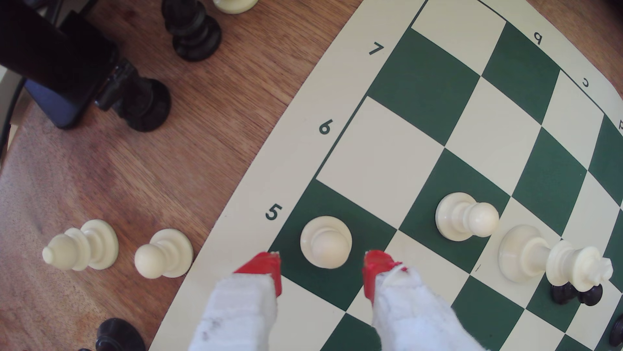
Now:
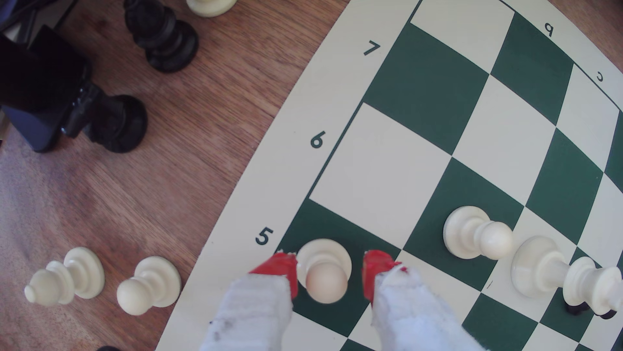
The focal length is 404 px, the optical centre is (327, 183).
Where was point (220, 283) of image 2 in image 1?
[230, 255]
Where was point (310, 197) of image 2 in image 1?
[316, 178]
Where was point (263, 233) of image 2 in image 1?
[272, 209]
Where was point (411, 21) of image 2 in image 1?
[412, 27]
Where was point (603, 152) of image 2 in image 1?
[586, 151]
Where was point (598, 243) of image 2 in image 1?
[580, 236]
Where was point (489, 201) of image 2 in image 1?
[478, 190]
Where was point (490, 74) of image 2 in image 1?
[481, 76]
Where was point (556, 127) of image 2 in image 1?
[541, 126]
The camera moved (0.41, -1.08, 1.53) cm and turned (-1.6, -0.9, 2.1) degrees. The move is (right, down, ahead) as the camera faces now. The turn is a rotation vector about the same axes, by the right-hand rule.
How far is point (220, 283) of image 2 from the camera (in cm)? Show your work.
Same point in image 1: (230, 255)
Lens distortion: too large to triangulate
Depth by eye ≈ 13.3 cm
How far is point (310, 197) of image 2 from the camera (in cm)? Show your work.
Same point in image 1: (316, 178)
Lens distortion: small
Without the rotation = (316, 178) rotated by (1.6, 0.9, -2.1) degrees = (322, 167)
Disparity in y = 167 - 197 = -30 px
Pixels from centre = 167 - 183 = -16 px
Depth = (focal length * move down - pixels from centre * move ahead) / disparity = (404 * (-1.08) - (-16) * 1.53) / (-30) = (-436.32 - (-24.48)) / (-30) = -411.84 / (-30) = 13.7 cm
